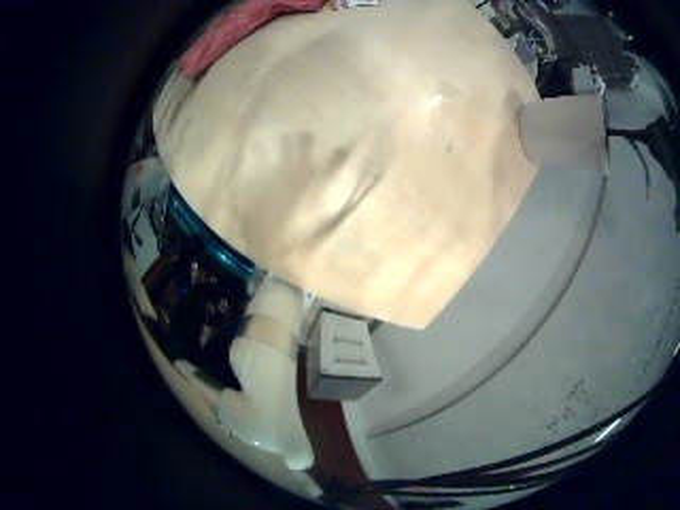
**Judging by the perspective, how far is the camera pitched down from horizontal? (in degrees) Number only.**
63

